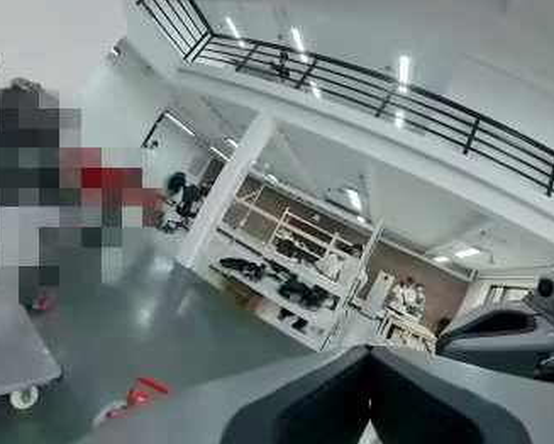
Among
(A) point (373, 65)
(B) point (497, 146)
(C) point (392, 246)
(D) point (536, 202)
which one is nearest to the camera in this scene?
(D) point (536, 202)

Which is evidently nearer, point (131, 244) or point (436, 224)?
point (131, 244)

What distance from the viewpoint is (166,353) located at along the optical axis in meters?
1.69

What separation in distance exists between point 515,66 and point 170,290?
232.28 inches

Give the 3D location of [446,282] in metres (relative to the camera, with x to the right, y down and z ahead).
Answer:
(4.838, 1.832, 6.286)

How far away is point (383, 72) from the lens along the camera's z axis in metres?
5.40

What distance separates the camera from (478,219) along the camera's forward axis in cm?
318.6

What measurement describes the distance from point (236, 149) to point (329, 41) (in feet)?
14.59

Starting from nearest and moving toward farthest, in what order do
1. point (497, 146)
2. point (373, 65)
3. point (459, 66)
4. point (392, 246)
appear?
point (497, 146), point (459, 66), point (373, 65), point (392, 246)

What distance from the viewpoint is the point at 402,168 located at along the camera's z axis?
274.0cm

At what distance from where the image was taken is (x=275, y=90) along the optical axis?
3541mm

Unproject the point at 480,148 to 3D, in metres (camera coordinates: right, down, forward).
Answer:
(2.577, -1.023, 2.582)

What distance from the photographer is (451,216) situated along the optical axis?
12.349 ft

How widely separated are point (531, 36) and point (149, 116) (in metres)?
7.73

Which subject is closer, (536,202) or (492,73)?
(536,202)

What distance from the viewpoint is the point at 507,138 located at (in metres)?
2.46

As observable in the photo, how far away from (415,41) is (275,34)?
166.57 inches

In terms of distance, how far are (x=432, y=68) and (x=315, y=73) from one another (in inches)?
107.29

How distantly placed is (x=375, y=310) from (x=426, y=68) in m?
6.61

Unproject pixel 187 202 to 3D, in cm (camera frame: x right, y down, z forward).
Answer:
(-228.2, -48.5, 679.8)

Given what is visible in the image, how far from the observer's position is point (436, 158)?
255.4 cm

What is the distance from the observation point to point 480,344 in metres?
0.14

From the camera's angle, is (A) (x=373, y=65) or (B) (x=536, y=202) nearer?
(B) (x=536, y=202)
